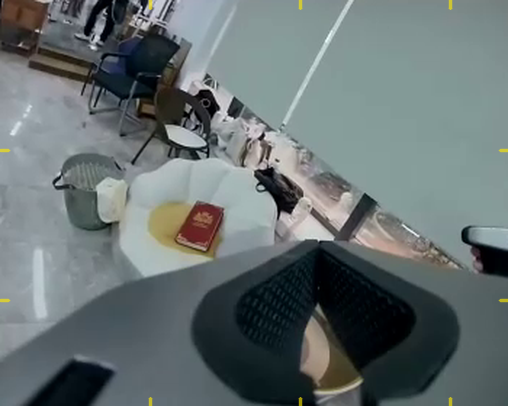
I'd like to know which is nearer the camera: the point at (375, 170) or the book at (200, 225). the point at (375, 170)
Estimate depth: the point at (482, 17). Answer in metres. 0.45 m
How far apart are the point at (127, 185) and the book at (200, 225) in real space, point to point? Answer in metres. 0.47 m
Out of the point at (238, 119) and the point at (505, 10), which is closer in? the point at (505, 10)
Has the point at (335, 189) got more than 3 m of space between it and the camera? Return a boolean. false
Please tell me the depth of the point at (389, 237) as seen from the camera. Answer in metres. 1.42 m
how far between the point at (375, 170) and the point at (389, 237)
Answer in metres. 0.64 m
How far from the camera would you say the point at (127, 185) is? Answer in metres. 1.23 m
